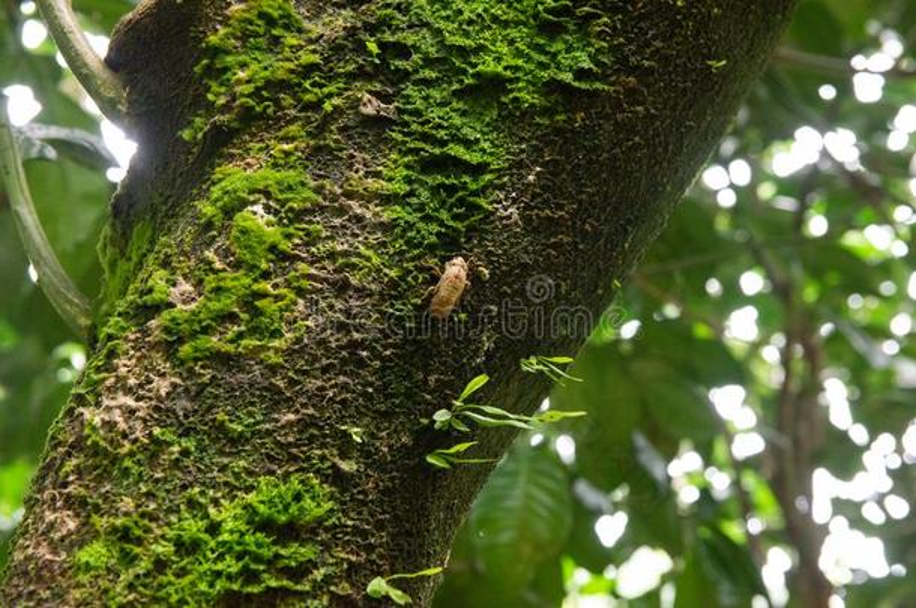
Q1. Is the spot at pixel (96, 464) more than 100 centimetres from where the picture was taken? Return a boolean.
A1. False

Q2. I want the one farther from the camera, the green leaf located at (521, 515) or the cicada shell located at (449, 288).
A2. The green leaf is deeper.

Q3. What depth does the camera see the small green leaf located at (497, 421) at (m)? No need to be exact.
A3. Looks like 0.69 metres.

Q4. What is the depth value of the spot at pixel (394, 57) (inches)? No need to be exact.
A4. Estimated at 29 inches.

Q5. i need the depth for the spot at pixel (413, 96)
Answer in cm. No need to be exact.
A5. Roughly 72 centimetres from the viewpoint.

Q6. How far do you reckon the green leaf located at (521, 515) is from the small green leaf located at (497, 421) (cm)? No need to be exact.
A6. About 62 centimetres apart.

